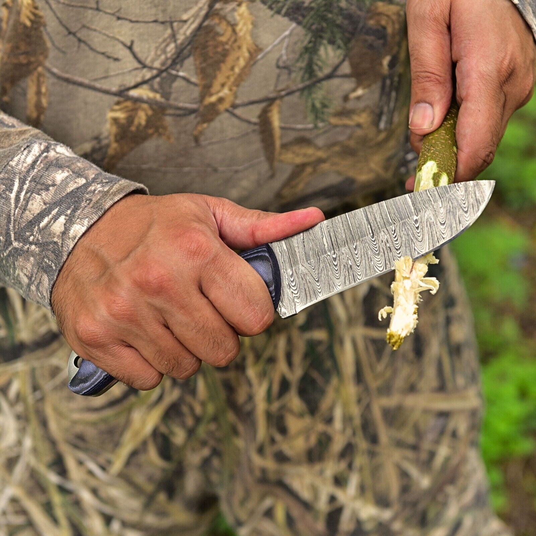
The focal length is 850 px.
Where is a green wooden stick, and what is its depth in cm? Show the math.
Position in the image: (417, 269)
Endpoints: (395, 349), (453, 104)
Size in the image = √((453 - 395)² + (349 - 104)²) = 252 px
Real size ≈ 13.1 cm
Depth = focal length · real size / size in the image = 850 · 13.1 / 252 = 44.2 cm
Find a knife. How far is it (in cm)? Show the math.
Position in the image: (341, 254)
Endpoints: (71, 377), (492, 184)
Size in the image = √((492 - 71)² + (377 - 184)²) = 463 px
Real size ≈ 24.4 cm
Depth = focal length · real size / size in the image = 850 · 24.4 / 463 = 44.8 cm
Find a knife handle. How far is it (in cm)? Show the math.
Position in the image: (104, 380)
Endpoints: (69, 387), (278, 263)
Size in the image = √((278 - 69)² + (387 - 263)²) = 243 px
Real size ≈ 12.8 cm
Depth = focal length · real size / size in the image = 850 · 12.8 / 243 = 44.8 cm
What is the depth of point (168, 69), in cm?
48.0
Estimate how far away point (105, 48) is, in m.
0.472
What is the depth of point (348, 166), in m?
0.541
